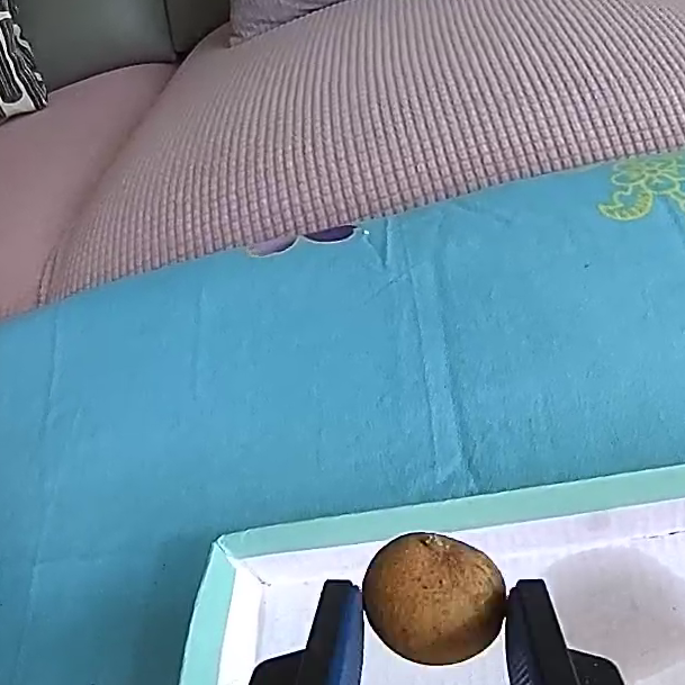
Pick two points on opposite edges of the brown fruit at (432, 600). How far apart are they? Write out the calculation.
Real size ≈ 2.5 cm
Edges: (416, 664), (450, 536)
Apparent size = √((450 − 416)² + (664 − 536)²) = 132 px
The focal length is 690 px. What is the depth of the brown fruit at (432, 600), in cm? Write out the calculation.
Depth = focal length × real size ÷ apparent size = 690 × 2.5 ÷ 132 = 13.1 cm
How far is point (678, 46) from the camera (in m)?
0.406
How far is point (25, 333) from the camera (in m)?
0.360
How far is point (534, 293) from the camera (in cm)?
28.9
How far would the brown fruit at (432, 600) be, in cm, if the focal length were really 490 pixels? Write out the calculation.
Depth = focal length × real size ÷ apparent size = 490 × 2.5 ÷ 132 = 9.3 cm
